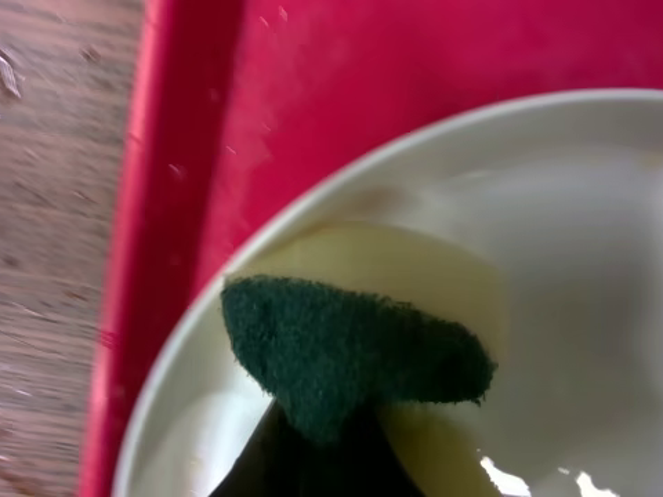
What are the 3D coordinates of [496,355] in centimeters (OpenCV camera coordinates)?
(3.9, 2.5, 10.7)

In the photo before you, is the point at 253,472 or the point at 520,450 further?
the point at 520,450

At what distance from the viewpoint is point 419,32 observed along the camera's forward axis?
9.4cm

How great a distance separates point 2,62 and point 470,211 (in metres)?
0.103

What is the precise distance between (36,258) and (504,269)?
106mm

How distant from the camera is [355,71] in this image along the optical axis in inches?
3.70

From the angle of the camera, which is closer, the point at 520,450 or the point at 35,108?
the point at 35,108

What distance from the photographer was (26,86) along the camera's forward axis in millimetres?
91

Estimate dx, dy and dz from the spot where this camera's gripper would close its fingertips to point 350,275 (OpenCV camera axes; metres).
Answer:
(0.007, -0.028, 0.002)

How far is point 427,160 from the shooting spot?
95mm

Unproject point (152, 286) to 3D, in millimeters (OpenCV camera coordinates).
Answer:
(-40, 8, 99)

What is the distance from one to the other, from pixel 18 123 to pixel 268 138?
0.053 meters

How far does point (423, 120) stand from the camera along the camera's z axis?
0.316ft

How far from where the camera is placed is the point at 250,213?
9.7cm

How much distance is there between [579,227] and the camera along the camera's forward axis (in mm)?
101

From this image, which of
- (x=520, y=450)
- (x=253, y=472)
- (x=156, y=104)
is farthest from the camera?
(x=520, y=450)

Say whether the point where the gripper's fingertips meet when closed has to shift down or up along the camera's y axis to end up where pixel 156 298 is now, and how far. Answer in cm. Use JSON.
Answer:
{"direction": "up", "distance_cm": 2.3}

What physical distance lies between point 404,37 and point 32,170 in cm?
8.4

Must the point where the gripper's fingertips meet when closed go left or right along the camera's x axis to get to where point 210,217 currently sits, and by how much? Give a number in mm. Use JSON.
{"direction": "left", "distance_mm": 24}

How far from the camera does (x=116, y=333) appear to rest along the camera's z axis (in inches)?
3.92

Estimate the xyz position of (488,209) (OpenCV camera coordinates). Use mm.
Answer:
(35, -9, 100)

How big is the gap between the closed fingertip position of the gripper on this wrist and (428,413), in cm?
2.8

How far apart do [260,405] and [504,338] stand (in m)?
0.059

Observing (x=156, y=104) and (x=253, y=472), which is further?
(x=156, y=104)

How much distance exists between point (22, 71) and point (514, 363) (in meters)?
0.127

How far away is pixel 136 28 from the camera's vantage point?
0.299 ft

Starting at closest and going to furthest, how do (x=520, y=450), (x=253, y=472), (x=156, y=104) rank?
(x=253, y=472), (x=156, y=104), (x=520, y=450)
